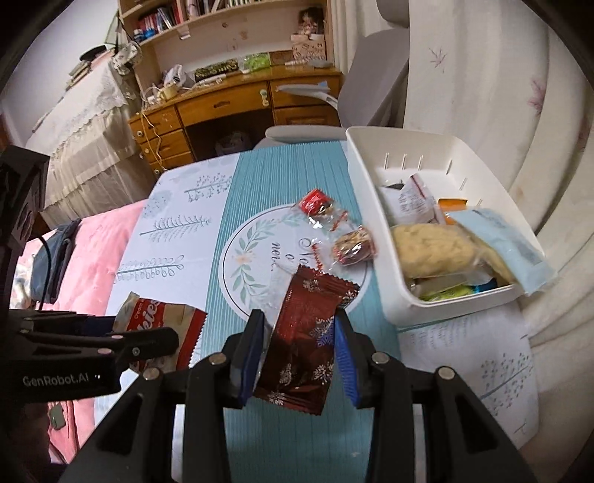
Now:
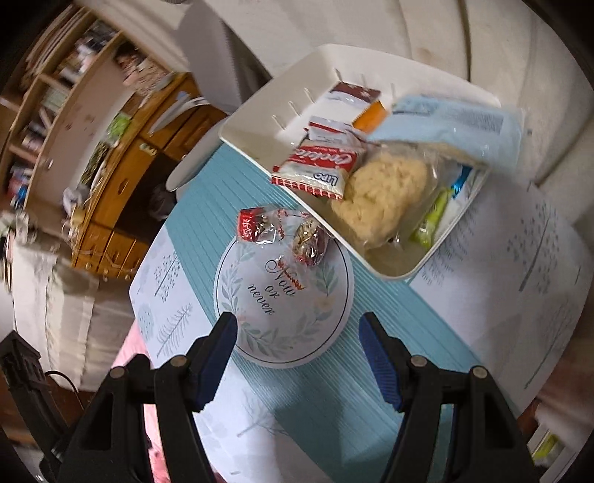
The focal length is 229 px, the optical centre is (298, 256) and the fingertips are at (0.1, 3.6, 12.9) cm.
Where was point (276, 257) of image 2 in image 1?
[314, 239]
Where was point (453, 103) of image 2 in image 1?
[516, 233]
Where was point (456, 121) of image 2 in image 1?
[512, 242]
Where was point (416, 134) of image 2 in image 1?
[480, 231]
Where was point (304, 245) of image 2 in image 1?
[348, 245]
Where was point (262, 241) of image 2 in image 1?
[314, 221]
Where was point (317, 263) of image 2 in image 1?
[345, 266]
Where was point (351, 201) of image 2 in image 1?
[412, 235]
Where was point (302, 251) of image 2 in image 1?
[343, 247]
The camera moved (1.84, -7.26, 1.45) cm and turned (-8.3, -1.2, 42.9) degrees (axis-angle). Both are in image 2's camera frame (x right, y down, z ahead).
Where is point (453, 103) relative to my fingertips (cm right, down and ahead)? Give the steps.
In image 1: (516, 233)
Lens distortion: too large to triangulate
Estimated depth ≈ 13.6 cm
Right of the camera ≈ 14.1 cm
Down from the camera ≈ -13.9 cm
Offset = (right, down, depth) − fingertips = (14.1, -13.9, 13.6) − (0.1, 3.6, 12.9) = (14.0, -17.5, 0.7) cm
Between the fingers? no
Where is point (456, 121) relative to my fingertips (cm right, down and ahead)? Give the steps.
In image 1: (512, 242)
Lens distortion: too large to triangulate
Estimated depth ≈ 12.4 cm
Right of the camera ≈ 12.4 cm
Down from the camera ≈ -10.6 cm
Offset = (right, down, depth) − fingertips = (12.4, -10.6, 12.4) − (0.1, 3.6, 12.9) = (12.3, -14.2, -0.5) cm
Between the fingers? no
